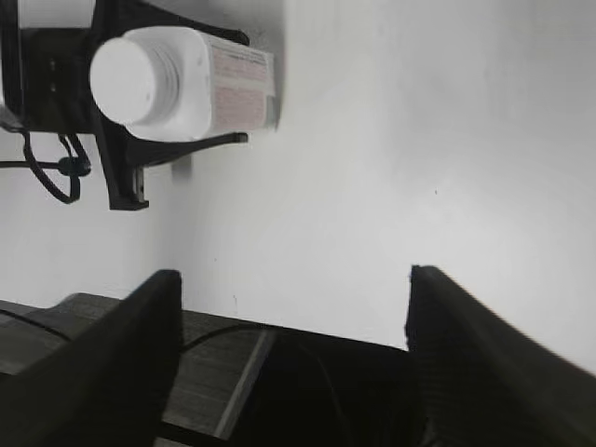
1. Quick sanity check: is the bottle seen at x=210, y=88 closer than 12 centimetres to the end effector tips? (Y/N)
N
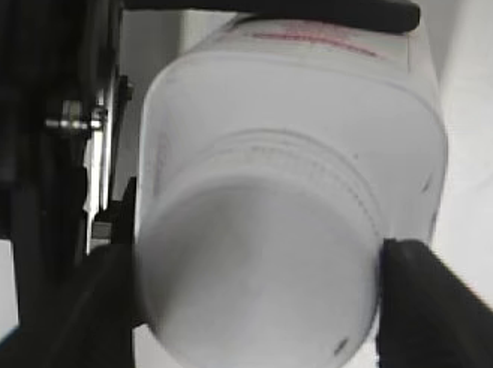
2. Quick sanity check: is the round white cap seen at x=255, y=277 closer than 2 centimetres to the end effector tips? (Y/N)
Y
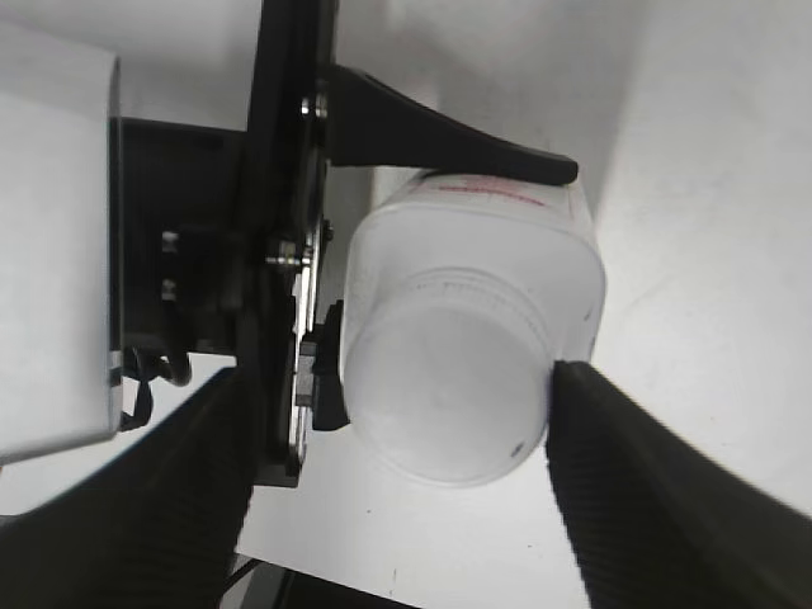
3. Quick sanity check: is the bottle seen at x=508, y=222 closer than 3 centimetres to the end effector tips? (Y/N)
N
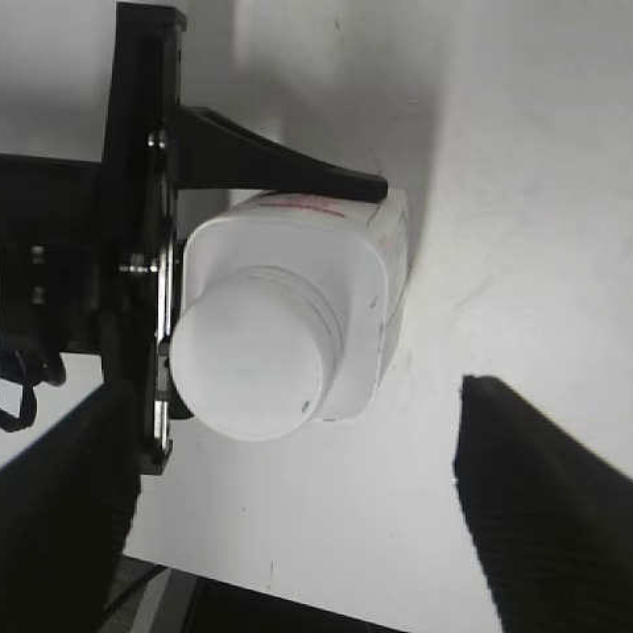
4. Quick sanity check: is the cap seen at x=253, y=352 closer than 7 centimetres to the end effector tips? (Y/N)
Y
